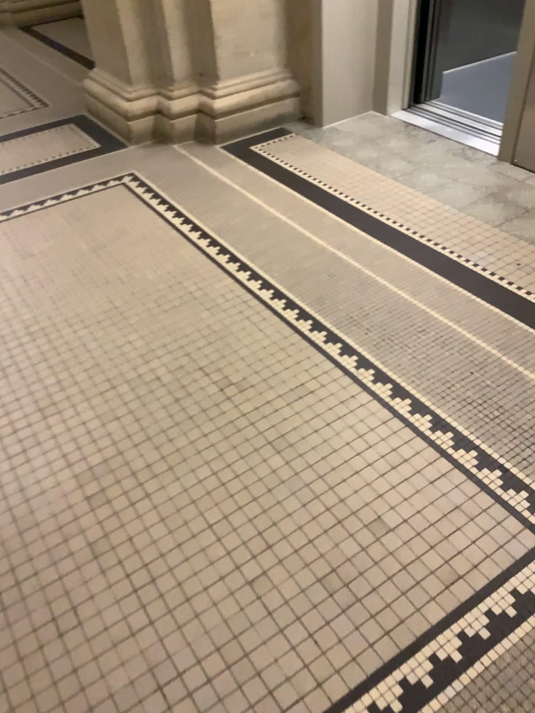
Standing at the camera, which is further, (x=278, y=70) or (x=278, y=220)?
(x=278, y=70)

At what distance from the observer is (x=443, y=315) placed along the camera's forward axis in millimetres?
2047

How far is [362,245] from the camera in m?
2.42

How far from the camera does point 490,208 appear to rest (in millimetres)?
2582

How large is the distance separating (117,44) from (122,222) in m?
1.20

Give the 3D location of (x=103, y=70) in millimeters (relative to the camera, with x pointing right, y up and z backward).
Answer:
(-945, 1619, -3461)

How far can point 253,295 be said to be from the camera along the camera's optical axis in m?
2.19

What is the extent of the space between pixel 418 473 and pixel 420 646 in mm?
442

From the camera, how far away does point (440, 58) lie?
403 centimetres

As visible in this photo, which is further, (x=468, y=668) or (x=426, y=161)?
(x=426, y=161)

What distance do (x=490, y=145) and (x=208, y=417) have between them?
2.31m

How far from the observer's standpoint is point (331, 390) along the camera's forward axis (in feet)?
5.92

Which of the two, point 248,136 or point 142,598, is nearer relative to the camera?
point 142,598

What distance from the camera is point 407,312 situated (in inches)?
81.5

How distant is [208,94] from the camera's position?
3.27 metres

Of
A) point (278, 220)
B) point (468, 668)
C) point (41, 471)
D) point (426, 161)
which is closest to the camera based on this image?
point (468, 668)

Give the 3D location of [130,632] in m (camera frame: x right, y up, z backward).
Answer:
(-0.29, -0.61, -1.28)

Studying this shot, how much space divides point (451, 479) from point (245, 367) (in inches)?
28.1

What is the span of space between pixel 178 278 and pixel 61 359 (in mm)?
563

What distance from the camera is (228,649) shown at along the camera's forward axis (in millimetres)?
1239

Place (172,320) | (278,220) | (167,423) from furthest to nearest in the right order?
1. (278,220)
2. (172,320)
3. (167,423)

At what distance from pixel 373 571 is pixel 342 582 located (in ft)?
0.25

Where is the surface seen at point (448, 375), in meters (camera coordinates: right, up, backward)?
(0.55, -0.08, -1.81)
